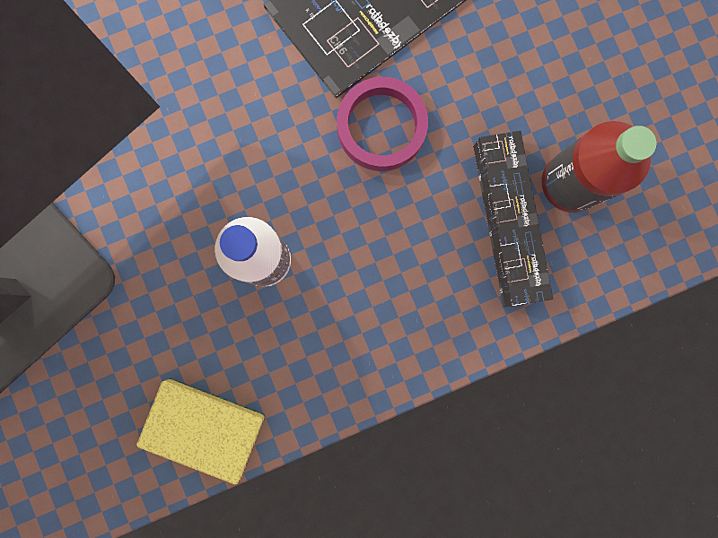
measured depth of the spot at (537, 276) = 67.4 centimetres.
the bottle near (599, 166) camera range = 59.0 centimetres.
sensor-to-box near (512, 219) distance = 67.8 centimetres.
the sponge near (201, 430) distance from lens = 66.8 centimetres.
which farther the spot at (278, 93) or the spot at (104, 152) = The spot at (278, 93).
